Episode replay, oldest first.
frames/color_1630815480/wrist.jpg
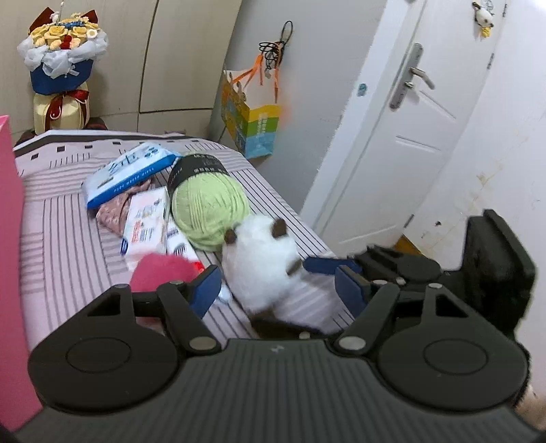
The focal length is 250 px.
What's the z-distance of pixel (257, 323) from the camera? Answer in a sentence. The camera is 20.9cm from pixel (257, 323).
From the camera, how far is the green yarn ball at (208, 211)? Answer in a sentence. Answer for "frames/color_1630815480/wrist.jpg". I'd estimate 23.5cm.
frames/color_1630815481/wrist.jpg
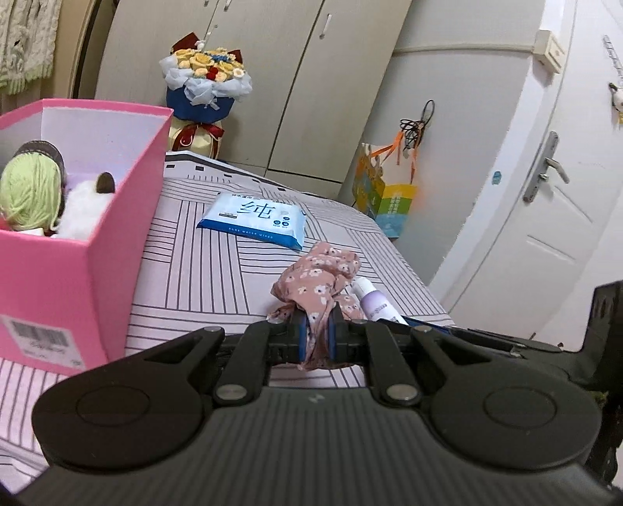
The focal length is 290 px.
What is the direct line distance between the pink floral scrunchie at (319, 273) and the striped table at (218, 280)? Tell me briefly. Roughly 15.1cm in a straight line.
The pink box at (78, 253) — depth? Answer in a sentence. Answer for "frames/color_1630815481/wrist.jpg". I'd say 8.2cm.
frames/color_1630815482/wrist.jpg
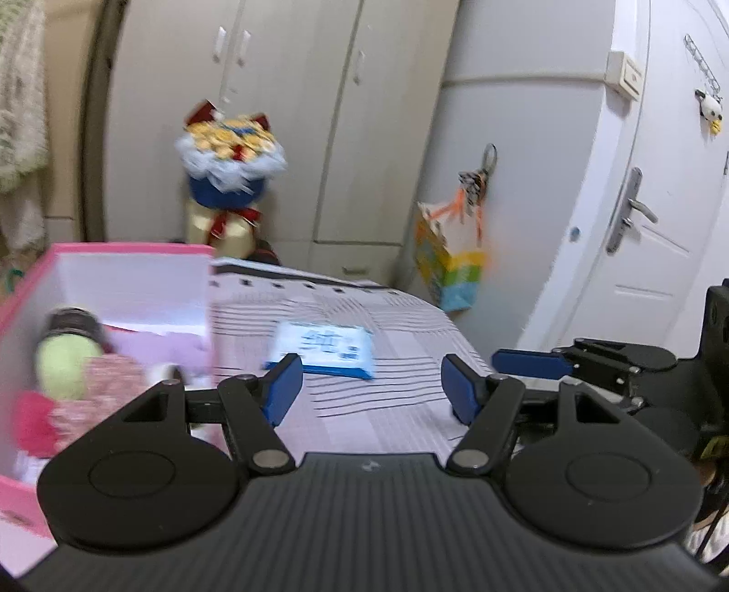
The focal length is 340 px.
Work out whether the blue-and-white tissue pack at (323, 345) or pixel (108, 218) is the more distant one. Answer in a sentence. Pixel (108, 218) is further away.
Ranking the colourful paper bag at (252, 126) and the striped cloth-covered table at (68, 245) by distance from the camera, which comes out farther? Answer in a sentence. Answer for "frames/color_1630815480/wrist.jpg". The colourful paper bag is farther.
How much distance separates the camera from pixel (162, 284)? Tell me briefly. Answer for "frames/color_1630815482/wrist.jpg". 33.9cm.
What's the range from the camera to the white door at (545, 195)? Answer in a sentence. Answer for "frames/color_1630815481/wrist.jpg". That's 65.9cm.
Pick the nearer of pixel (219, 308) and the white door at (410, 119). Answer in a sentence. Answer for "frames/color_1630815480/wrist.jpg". That would be pixel (219, 308).
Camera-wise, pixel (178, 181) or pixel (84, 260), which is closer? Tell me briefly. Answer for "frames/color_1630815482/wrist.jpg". Closer: pixel (84, 260)
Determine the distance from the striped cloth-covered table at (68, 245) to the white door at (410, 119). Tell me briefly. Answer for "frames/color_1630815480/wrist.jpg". Somewhere around 92.6cm.
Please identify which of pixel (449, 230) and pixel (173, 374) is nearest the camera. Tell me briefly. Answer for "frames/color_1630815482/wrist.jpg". Pixel (173, 374), it seems.
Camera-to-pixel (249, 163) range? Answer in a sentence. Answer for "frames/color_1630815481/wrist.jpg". It's about 106.0cm away.
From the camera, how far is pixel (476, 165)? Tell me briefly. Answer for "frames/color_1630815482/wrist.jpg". Roughly 92.0cm.
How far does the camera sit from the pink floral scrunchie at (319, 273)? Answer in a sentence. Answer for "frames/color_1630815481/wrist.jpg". It's roughly 14.4cm from the lens.
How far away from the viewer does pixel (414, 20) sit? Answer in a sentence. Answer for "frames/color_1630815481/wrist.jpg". The depth is 90.9cm.
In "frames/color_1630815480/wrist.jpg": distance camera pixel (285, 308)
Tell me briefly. 23.7cm, roughly.
